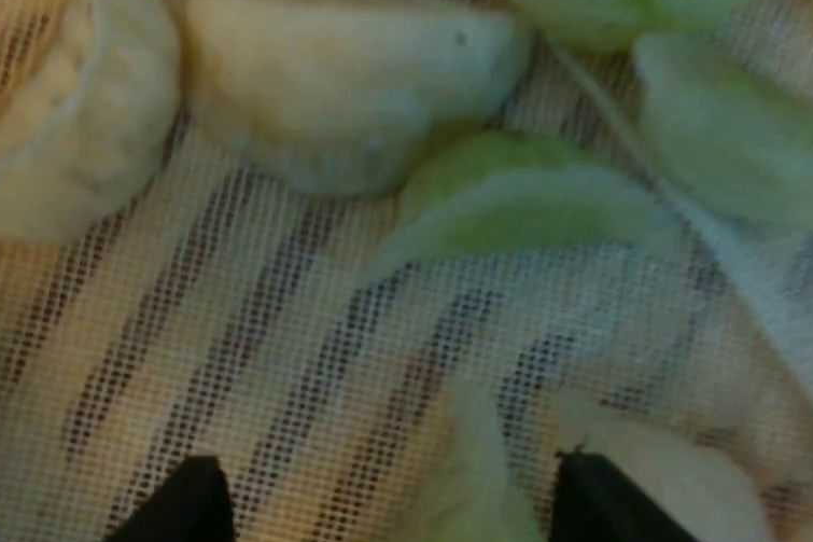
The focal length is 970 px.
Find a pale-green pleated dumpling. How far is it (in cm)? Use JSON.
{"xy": [333, 80], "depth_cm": 13.8}
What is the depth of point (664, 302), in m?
0.149
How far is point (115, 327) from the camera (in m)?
0.145
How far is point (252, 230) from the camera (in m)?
0.148
